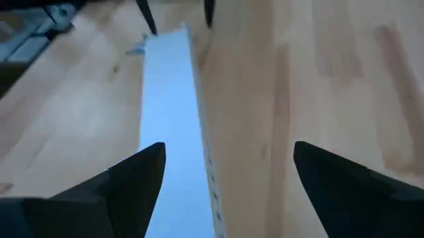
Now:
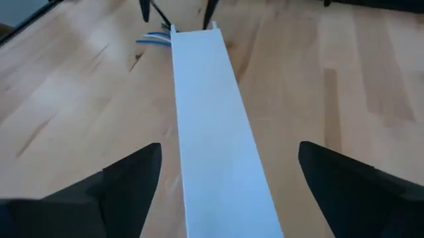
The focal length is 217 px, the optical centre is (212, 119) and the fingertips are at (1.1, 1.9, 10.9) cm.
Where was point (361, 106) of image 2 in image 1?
[311, 73]
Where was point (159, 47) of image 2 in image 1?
[135, 58]
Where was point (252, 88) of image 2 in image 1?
[210, 77]
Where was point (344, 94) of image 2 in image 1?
[295, 65]
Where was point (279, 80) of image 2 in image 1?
[236, 64]
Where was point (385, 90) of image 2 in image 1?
[336, 53]
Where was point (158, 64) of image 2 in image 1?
[134, 73]
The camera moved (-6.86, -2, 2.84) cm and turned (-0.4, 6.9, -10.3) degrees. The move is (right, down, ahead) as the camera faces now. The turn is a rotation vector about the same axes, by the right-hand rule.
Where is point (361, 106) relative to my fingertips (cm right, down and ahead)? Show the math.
In image 1: (311, 73)
Lens distortion: small
With the camera's turn undone = (311, 73) rotated by (0.4, -6.9, 10.3) degrees = (287, 89)
Disparity in x = 287 − 361 = -74 px
Pixels from centre = 287 − 212 = 75 px
Depth = (focal length × move right − pixels from centre × move ahead) / disparity = (217 × (-6.86) − 75 × 2.84) / (-74) = (-1488.62 − 213) / (-74) = -1701.62 / (-74) = 23.0 cm
Right of the camera ≈ 16.0 cm
Down from the camera ≈ -1.5 cm
From the fingertips = (right, down, depth) − fingertips = (16.0, -1.5, 23.0) − (1.1, 1.9, 10.9) = (14.9, -3.4, 12.1) cm
Is that point where the fingertips would close? no
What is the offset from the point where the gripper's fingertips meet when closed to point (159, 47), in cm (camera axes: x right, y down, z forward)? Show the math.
In image 1: (135, 58)
Lens distortion: small
With the camera's turn undone = (135, 58) rotated by (0.4, -6.9, 10.3) degrees = (117, 37)
Disparity in x = 117 − 159 = -42 px
Pixels from centre = 117 − 212 = -95 px
Depth = (focal length × move right − pixels from centre × move ahead) / disparity = (217 × (-6.86) − (-95) × 2.84) / (-42) = (-1488.62 − (-269.8)) / (-42) = -1218.82 / (-42) = 29.0 cm
Right of the camera = (x − centre x) × depth / focal length = (159 − 212) × 29.0 / 217 = -7.1 cm
Down from the camera = (y − centre y) × depth / focal length = (47 − 119) × 29.0 / 217 = -9.6 cm
From the fingertips = (right, down, depth) − fingertips = (-7.1, -9.6, 29.0) − (1.1, 1.9, 10.9) = (-8.2, -11.5, 18.1) cm
Is that point where the fingertips would close? no
